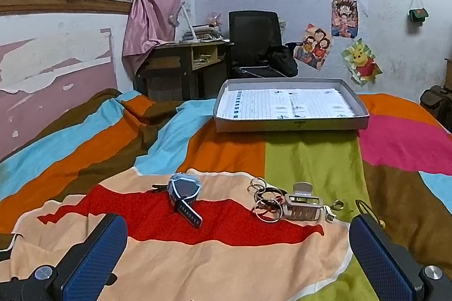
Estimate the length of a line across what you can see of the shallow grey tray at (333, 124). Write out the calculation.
Physical size ≈ 37.1 cm
Opposite edges: (214, 105), (362, 103)
Apparent size = √((362 − 214)² + (105 − 103)²) = 148 px
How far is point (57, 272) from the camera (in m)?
0.06
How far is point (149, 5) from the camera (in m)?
1.51
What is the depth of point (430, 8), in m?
1.86
